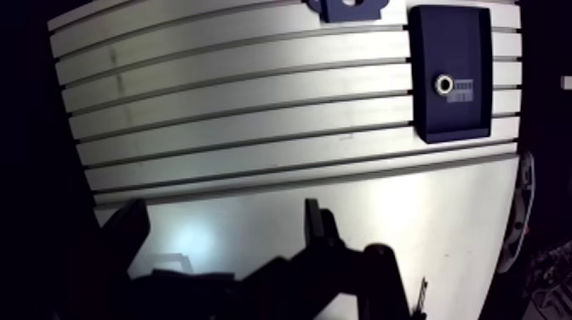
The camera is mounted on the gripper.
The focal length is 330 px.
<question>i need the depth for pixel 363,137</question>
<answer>49.0 centimeters</answer>
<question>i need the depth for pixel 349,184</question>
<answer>50.8 centimeters</answer>
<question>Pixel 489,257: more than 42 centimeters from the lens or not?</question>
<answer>yes</answer>
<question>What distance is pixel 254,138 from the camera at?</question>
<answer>49.0 centimeters</answer>
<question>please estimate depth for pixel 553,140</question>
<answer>145.7 centimeters</answer>
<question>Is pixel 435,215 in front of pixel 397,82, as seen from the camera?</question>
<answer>no</answer>
